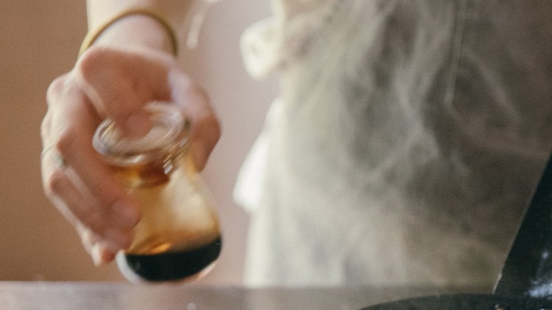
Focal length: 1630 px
Pixel (385, 105) is how far from the camera? Measure in centimetres. Round it. Just the number. 113
Could you work out the distance between pixel (331, 9) and the small amber glass bottle near (162, 200)? Measure in centimetres. Round it. Just the number. 32
Give me the range from the camera to the small amber glass bottle. Measure in centimetres. Round it. Just the number. 87
Guess how far pixel (331, 9) is from the lens. Measure in centimetres. Round it. Just the number. 113
How far does the camera sit from pixel (415, 210)? Measure in centimetres. Round it. Just the number. 113
need distance pixel (488, 203) to pixel (415, 210)
Measure in centimetres. Round it. Just the number. 6
